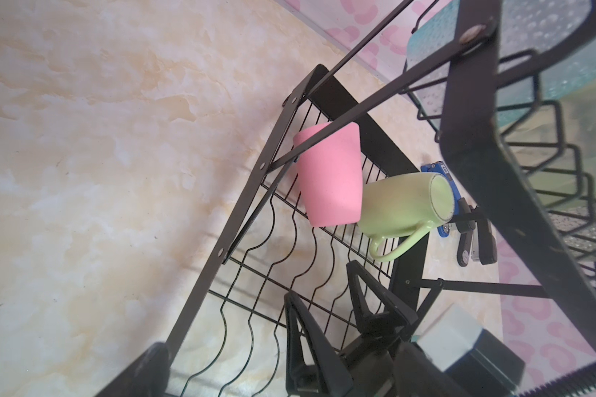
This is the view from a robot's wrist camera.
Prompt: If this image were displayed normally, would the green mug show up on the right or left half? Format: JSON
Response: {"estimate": "right"}

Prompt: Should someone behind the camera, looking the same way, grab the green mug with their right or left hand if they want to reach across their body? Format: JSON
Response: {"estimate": "left"}

